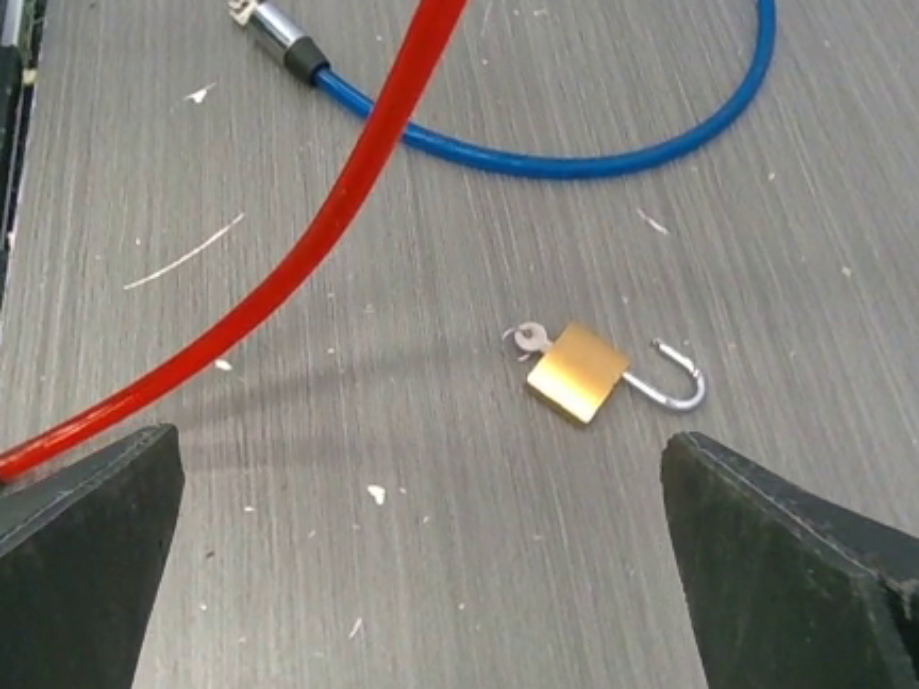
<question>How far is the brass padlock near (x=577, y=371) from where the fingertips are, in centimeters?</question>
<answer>30.3</answer>
